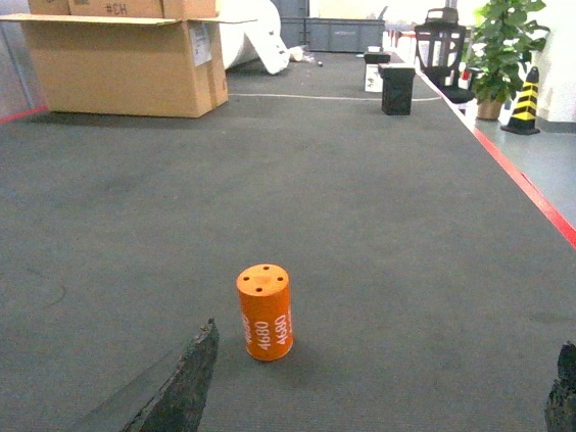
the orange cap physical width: 0.042 m
